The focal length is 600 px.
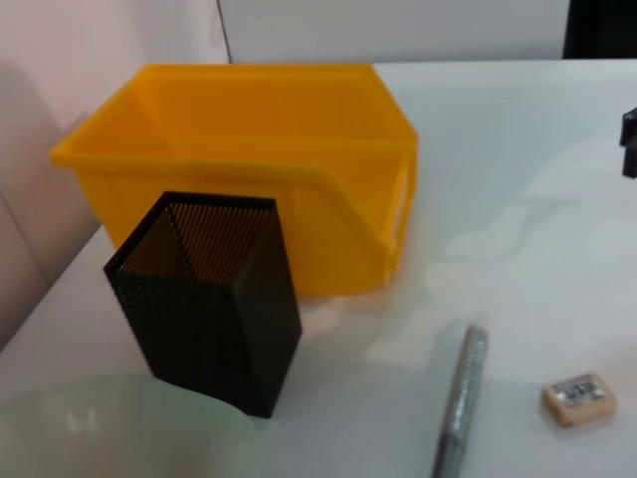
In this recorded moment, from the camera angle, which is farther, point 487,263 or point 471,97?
point 471,97

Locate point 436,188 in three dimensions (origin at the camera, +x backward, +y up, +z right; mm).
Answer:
(-515, 45, 106)

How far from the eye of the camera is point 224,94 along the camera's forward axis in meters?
0.466

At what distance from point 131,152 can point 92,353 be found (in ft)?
0.486

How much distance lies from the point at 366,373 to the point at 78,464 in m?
0.169

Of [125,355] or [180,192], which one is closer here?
[180,192]

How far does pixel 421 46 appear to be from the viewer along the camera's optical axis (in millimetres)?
716

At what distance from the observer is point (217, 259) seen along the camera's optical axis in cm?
37.8

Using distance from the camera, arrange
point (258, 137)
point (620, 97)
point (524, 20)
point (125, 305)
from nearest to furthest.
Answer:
point (125, 305) < point (258, 137) < point (620, 97) < point (524, 20)

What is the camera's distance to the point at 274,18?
0.727 m

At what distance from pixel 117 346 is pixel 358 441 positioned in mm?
181

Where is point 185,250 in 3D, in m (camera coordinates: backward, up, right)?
(-0.379, -0.006, -0.079)

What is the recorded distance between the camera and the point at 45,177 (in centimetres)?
48.6

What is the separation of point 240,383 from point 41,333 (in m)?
0.179

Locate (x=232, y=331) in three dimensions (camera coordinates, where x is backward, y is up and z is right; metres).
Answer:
(-0.312, -0.046, -0.041)

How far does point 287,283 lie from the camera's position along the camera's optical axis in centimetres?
36.5

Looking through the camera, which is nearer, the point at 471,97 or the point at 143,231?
the point at 143,231

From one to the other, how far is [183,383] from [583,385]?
0.225 m

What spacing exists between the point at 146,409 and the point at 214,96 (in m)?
0.252

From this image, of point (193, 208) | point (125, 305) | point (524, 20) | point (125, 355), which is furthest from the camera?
point (524, 20)

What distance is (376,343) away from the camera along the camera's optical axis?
0.393m

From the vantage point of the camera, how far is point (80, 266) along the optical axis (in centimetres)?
48.8

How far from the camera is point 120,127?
0.442m
